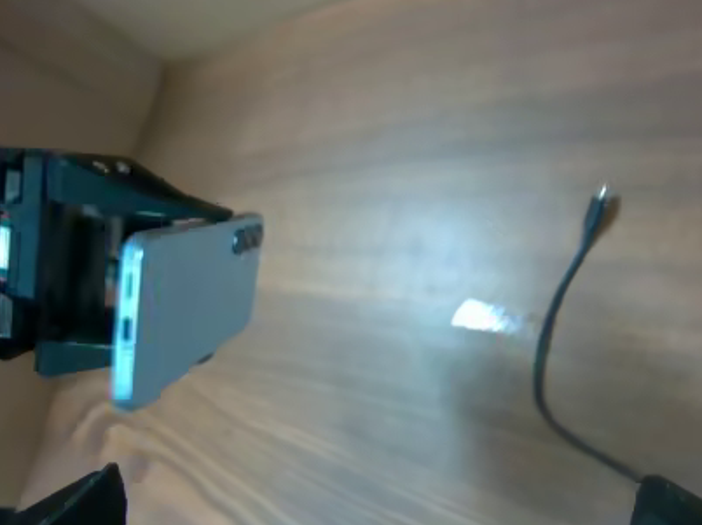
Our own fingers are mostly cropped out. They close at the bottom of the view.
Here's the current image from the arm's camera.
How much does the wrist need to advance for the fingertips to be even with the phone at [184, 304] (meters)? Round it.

0.14 meters

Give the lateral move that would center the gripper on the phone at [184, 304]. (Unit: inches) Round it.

Left: 3 inches

